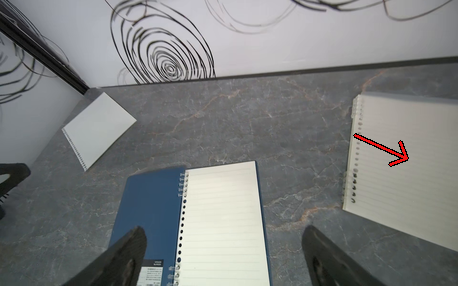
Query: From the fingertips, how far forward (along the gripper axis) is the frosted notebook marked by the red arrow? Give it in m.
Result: Roughly 0.143m
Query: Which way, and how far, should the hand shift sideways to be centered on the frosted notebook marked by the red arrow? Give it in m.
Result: Right: 0.271m
